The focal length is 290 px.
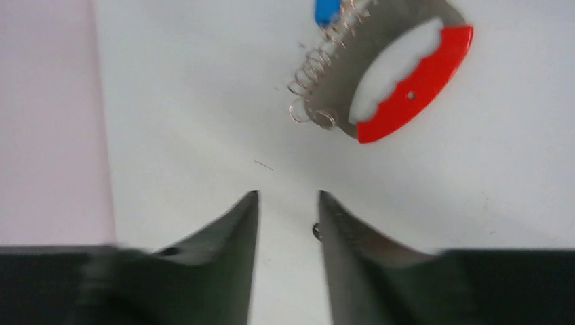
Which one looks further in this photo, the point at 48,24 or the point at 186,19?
the point at 48,24

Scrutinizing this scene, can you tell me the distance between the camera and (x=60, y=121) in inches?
16.76

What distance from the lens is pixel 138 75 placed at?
1.277ft

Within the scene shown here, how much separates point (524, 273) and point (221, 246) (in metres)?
0.06

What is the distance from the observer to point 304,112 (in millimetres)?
283

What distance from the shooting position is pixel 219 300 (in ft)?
0.21

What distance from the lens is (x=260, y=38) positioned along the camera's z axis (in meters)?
0.28

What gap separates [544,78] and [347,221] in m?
0.18

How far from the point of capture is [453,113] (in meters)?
0.22

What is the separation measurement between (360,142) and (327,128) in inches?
1.36

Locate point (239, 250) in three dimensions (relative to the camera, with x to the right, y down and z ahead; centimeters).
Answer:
(-1.5, 2.6, 8.8)

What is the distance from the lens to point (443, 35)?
8.06 inches

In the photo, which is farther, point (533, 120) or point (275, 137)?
point (275, 137)

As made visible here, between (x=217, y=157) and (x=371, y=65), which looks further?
(x=217, y=157)

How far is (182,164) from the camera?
410 millimetres

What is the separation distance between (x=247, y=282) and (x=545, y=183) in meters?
0.23

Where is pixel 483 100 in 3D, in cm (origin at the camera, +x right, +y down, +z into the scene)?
(13.9, -4.5, 20.7)

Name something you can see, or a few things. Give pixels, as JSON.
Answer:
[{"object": "keyring", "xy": [316, 231]}]
